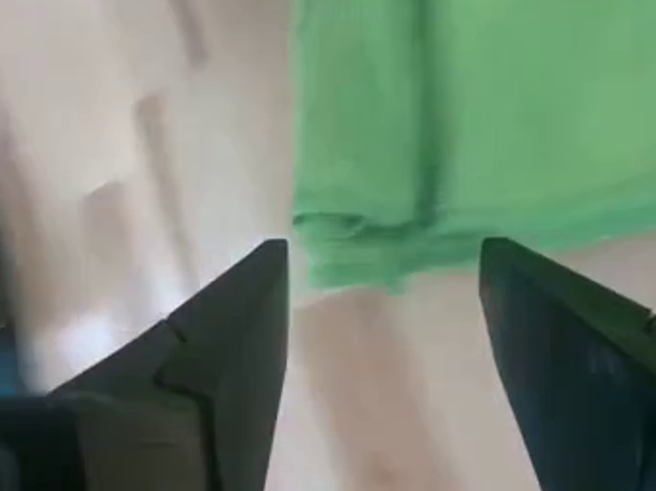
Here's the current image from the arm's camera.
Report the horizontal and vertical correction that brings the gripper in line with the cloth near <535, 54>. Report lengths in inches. 2.0 right, 0.8 up
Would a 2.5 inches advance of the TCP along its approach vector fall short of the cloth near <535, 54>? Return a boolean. True
